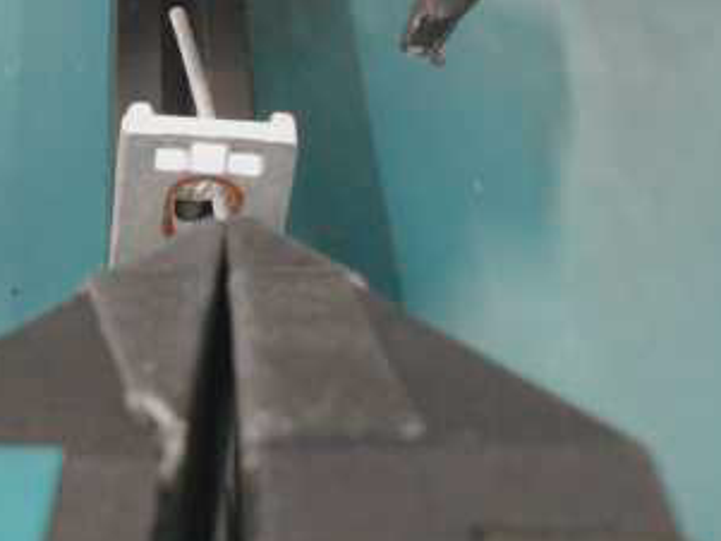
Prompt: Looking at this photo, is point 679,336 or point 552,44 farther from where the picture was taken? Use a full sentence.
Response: In terms of distance to the camera, between point 679,336 and point 552,44 the larger belongs to point 552,44.

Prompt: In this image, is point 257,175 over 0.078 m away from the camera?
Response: Yes.

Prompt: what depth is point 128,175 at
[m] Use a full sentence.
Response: Along the camera's viewing axis, point 128,175 is 0.175 m out.

